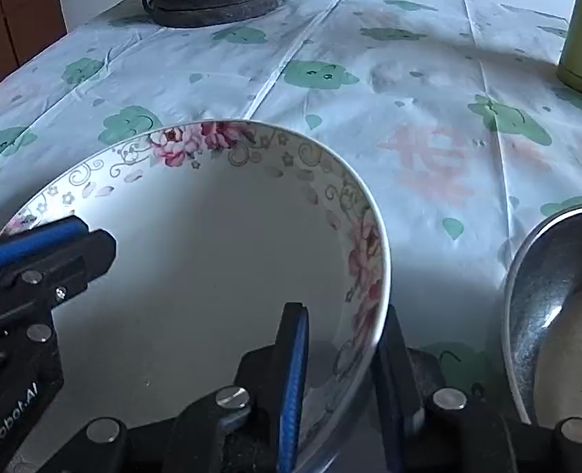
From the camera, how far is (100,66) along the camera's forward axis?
36.6 cm

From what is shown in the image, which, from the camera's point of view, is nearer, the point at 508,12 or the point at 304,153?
the point at 304,153

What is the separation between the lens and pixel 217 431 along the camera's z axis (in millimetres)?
71

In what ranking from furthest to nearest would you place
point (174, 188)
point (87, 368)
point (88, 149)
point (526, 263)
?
point (88, 149) > point (174, 188) > point (87, 368) > point (526, 263)

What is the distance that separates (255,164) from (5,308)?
121 mm

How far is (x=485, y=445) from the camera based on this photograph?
0.199 ft

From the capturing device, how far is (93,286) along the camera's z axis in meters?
0.178

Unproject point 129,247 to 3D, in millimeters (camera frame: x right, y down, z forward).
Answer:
(-76, 6, 189)

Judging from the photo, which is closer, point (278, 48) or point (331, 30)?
point (278, 48)

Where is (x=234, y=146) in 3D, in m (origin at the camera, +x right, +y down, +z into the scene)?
(-0.026, -0.040, 0.189)

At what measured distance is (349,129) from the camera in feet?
0.882

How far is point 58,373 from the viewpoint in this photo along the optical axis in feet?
0.312

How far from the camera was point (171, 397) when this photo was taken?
14.7 centimetres

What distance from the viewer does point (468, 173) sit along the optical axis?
0.767ft

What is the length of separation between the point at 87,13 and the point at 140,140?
2297 mm

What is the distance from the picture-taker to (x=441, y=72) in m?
0.325

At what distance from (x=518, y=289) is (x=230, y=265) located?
0.373 feet

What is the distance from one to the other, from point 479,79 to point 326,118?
0.496ft

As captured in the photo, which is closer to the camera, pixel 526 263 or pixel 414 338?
pixel 526 263

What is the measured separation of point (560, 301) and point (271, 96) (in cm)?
23.9

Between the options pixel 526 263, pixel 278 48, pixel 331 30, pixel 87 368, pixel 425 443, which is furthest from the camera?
pixel 331 30

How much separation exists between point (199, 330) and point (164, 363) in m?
0.020

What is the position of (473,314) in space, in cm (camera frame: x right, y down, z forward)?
(7.8, 3.5, 17.0)
